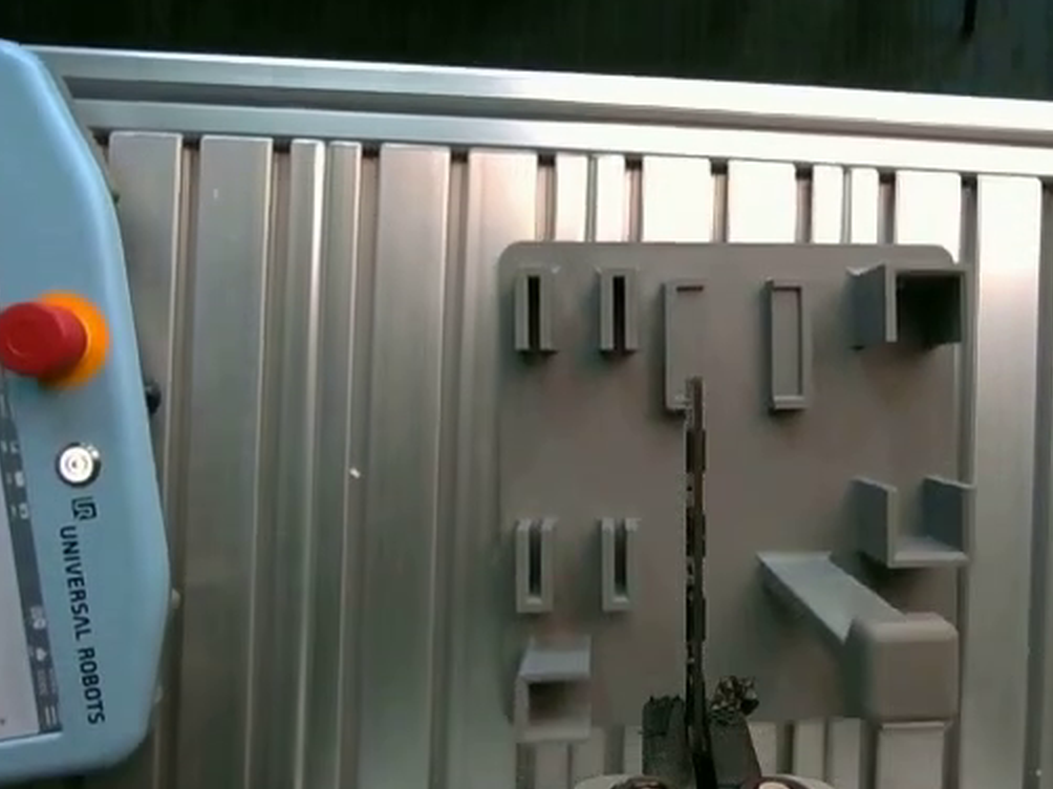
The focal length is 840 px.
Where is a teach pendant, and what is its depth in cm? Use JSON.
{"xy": [55, 416], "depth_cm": 32.5}
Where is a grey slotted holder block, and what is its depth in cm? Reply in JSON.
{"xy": [603, 439], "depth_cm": 37.2}
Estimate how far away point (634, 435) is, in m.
0.372
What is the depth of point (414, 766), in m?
0.372
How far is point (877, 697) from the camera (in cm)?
23.8
